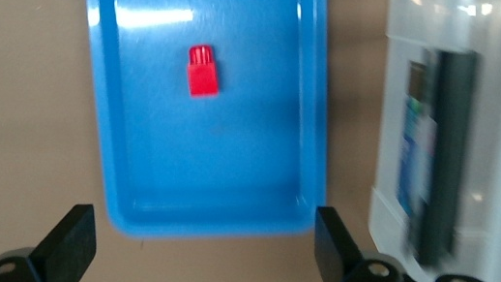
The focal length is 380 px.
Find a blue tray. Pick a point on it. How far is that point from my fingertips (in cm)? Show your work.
Where the fingertips would meet: pixel (204, 228), depth ≈ 16.4 cm
Blue tray: pixel (228, 164), depth ≈ 47.1 cm
Ahead = object depth - fingertip depth = 47.1 - 16.4 = 30.7 cm
Right of the fingertips ≈ 1.1 cm
Down from the fingertips ≈ 3.5 cm
Distance = √(ahead² + right² + down²) = √(30.7² + 1.1² + 3.5²) = 30.9 cm
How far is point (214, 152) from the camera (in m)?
0.47
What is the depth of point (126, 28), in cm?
44.3
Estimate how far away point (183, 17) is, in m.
0.44
